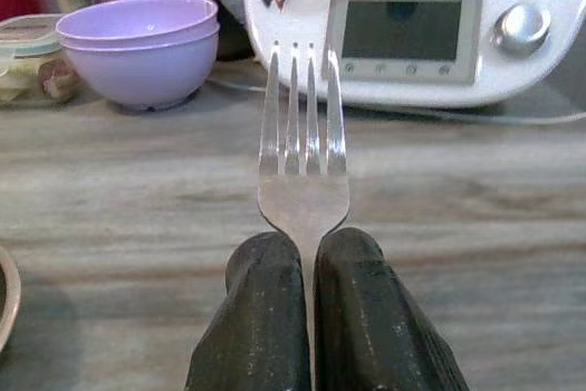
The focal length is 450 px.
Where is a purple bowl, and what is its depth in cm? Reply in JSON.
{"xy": [145, 77], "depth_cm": 38.8}
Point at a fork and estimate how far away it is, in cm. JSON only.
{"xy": [304, 198], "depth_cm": 11.7}
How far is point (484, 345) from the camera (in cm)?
19.0
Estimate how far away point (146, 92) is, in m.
0.401
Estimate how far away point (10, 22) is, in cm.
49.2
